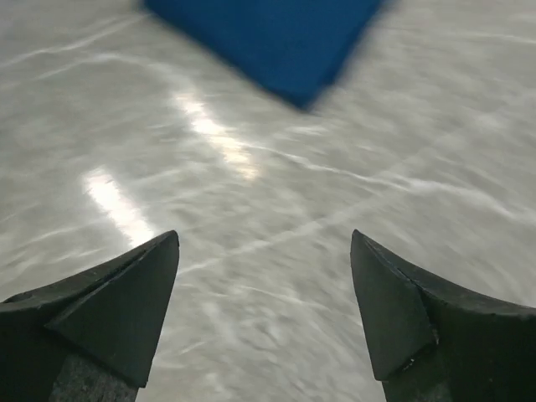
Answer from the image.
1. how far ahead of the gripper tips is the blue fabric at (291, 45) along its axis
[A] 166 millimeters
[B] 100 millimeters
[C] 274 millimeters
C
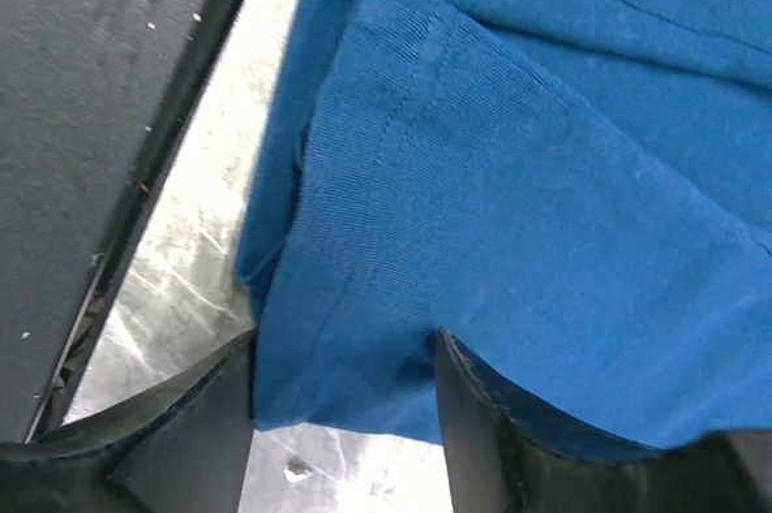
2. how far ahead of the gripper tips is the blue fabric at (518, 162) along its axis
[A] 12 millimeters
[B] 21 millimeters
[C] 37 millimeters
C
